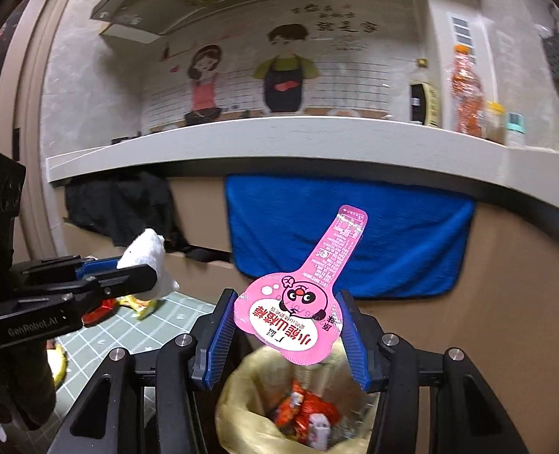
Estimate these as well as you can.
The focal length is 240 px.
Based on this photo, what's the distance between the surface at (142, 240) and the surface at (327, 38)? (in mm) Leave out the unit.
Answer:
936
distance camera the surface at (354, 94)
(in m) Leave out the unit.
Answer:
0.719
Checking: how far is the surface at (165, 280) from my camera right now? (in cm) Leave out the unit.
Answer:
15.2
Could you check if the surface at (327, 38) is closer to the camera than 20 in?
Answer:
no
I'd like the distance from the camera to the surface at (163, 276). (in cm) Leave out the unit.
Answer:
14.9
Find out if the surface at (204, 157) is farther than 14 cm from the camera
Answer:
yes
